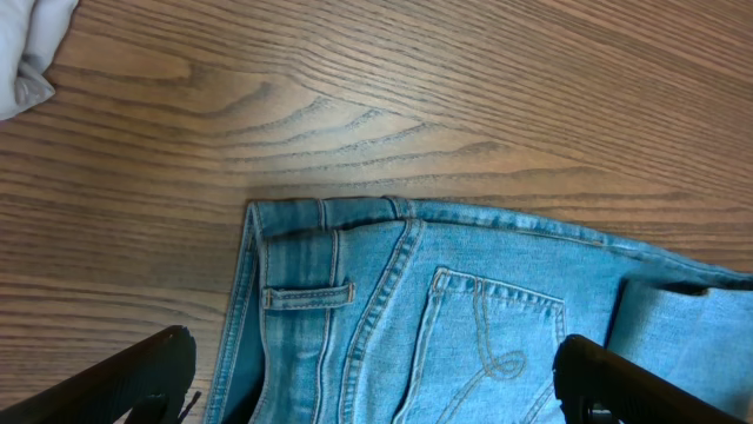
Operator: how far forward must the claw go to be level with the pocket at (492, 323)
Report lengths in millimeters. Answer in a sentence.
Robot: Looking down the gripper's axis, the fingertips are behind the pocket at (492, 323) by 127 millimeters.
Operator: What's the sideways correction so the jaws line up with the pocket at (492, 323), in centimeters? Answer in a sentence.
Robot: Measured sideways from the fingers, the position of the pocket at (492, 323) is 7.8 centimeters right.
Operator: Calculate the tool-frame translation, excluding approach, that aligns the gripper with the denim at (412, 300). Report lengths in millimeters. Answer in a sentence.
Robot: Aligning the claw with the denim at (412, 300) in the gripper's frame takes 21 millimeters right and 75 millimeters down.
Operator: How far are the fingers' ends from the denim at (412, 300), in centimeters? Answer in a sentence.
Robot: The denim at (412, 300) lies roughly 13.5 centimeters from the fingertips.
